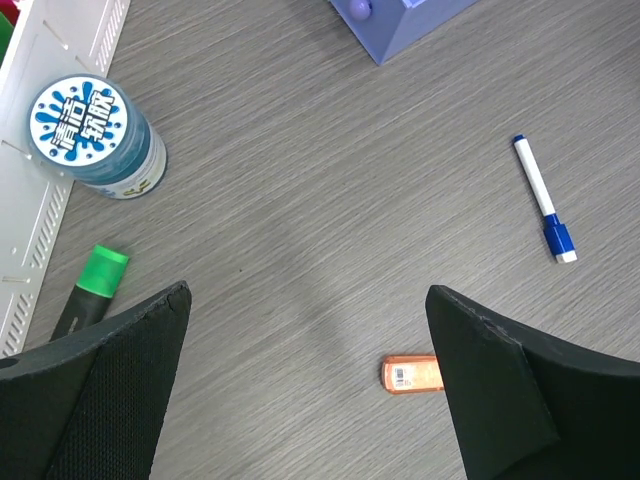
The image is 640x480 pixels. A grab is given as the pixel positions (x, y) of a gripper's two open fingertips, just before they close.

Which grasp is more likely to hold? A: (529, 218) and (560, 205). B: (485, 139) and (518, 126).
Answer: A

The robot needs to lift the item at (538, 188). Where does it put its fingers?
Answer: [[524, 204], [555, 193]]

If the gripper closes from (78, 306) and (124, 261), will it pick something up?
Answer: No

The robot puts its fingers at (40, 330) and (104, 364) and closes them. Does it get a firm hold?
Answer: No

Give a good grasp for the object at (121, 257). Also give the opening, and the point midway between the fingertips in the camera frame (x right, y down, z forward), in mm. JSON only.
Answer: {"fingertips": [[69, 279], [127, 304]], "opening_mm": 48, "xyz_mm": [-165, 37, 289]}

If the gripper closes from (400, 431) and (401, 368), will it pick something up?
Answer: No

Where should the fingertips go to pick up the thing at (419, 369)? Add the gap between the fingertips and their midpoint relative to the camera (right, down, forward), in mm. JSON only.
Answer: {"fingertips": [[403, 340], [408, 406]], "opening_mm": 49, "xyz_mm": [64, 99, 296]}

